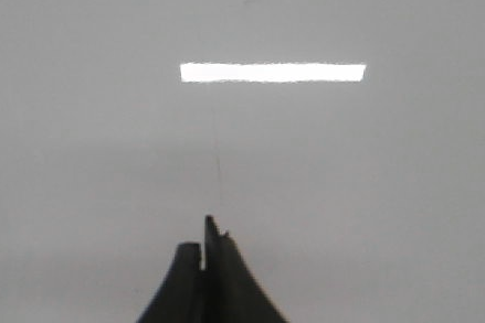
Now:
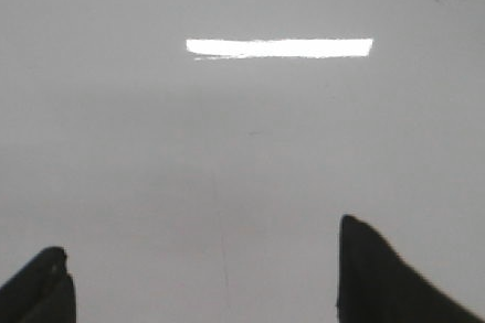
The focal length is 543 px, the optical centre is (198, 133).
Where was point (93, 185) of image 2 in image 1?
[66, 66]
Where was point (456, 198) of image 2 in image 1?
[481, 72]
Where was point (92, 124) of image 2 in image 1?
out of view
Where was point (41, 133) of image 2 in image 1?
[7, 6]
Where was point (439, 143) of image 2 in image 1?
[459, 8]
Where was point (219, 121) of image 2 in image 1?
out of view
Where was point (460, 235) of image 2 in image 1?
out of view
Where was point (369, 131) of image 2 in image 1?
out of view
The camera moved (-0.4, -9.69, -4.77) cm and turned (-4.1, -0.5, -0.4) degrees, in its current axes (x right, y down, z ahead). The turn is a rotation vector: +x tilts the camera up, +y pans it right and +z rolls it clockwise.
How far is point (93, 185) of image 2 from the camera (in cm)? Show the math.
Match in image 1: (66, 66)
Lens distortion: small
With the camera's turn undone = (66, 66) rotated by (4.1, 0.5, 0.4) degrees = (70, 25)
Parallax in y = 25 - 185 = -160 px
Pixels from centre = 25 - 133 = -108 px
Depth = (focal length * move down - pixels from centre * move ahead) / parallax = (543 * (-9.69) - (-108) * (-4.77)) / (-160) = (-5261.67 - 515.16) / (-160) = -5776.83 / (-160) = 36.1 cm
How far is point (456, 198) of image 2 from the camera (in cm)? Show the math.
Match in image 1: (481, 72)
Lens distortion: small
With the camera's turn undone = (481, 72) rotated by (4.1, 0.5, 0.4) degrees = (491, 34)
Parallax in y = 34 - 198 = -164 px
Pixels from centre = 34 - 133 = -99 px
Depth = (focal length * move down - pixels from centre * move ahead) / parallax = (543 * (-9.69) - (-99) * (-4.77)) / (-164) = (-5261.67 - 472.23) / (-164) = -5733.9 / (-164) = 35.0 cm
